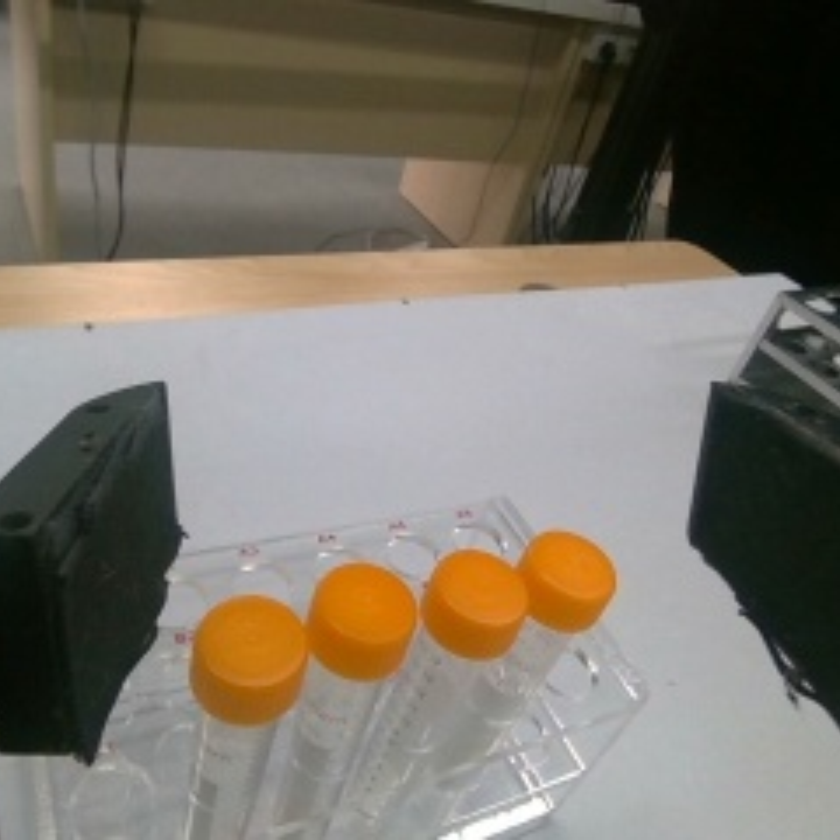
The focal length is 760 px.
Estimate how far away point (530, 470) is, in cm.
38.9
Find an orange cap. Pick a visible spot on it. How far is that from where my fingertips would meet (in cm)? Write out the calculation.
Where the fingertips would meet: pixel (423, 433), depth ≈ 11.2 cm
Orange cap: pixel (246, 673), depth ≈ 13.0 cm
Forward = object depth − fingertip depth = 13.0 − 11.2 = 1.8 cm
Right of the fingertips ≈ -2.9 cm
Down from the fingertips ≈ 4.1 cm
Straight-line distance = √(forward² + right² + down²) = √(1.8² + (-2.9)² + 4.1²) = 5.3 cm
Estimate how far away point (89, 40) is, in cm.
133.3
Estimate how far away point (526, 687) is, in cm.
18.3
